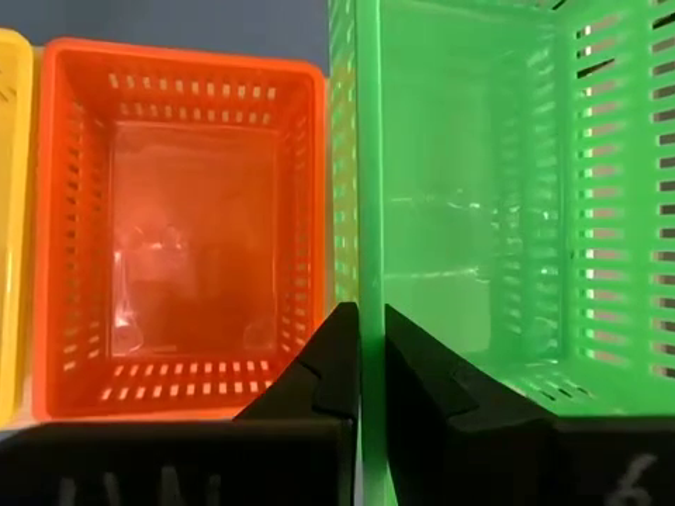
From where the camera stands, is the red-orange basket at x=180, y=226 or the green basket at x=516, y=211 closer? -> The green basket is in front.
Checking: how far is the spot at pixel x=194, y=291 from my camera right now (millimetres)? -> The camera is 264 millimetres from the spot at pixel x=194, y=291.
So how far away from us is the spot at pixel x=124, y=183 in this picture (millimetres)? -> 253 millimetres or so.
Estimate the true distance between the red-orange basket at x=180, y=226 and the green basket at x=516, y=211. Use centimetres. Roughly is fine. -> It comes to 18 centimetres.
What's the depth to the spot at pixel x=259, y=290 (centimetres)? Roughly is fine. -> The spot at pixel x=259, y=290 sits about 27 centimetres away.
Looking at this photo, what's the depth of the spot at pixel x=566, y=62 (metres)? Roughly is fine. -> The spot at pixel x=566, y=62 sits about 0.18 metres away.
